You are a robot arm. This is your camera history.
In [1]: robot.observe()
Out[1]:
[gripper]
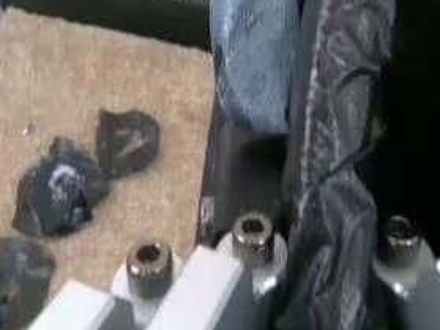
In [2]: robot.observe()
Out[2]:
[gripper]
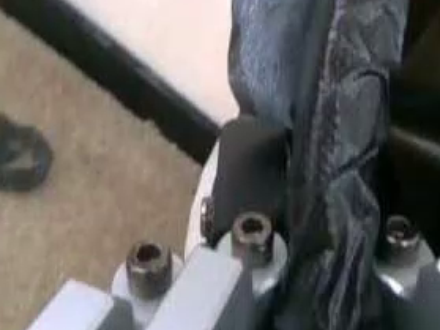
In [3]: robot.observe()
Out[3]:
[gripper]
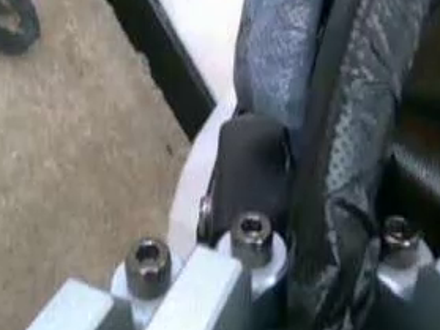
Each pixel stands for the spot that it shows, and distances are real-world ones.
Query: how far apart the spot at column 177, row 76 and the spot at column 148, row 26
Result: 4.9cm.
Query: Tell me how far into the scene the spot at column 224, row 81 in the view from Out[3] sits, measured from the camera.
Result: 52.5cm.
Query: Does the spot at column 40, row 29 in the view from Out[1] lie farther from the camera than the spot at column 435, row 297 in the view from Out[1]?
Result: Yes.
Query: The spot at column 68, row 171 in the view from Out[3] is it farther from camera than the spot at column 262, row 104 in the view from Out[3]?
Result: Yes.
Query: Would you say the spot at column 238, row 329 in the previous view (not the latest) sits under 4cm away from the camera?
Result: No.
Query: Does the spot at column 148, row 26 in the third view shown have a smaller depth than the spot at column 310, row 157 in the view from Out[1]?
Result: No.
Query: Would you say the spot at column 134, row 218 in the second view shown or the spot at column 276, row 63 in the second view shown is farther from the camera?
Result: The spot at column 134, row 218 in the second view shown.
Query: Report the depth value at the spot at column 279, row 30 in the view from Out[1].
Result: 11.4cm.
